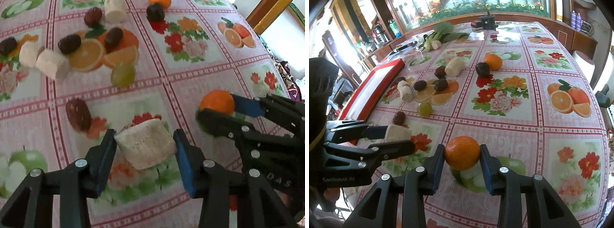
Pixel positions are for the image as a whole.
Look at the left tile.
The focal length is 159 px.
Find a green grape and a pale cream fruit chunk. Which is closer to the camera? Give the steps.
Green grape: pixel (123, 75), depth ≈ 14.5 cm
Pale cream fruit chunk: pixel (146, 148), depth ≈ 9.4 cm
Compare the depths: 9.4 < 14.5
Answer: pale cream fruit chunk
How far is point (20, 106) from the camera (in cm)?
12.1
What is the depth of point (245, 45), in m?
0.24
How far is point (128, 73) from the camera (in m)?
0.15
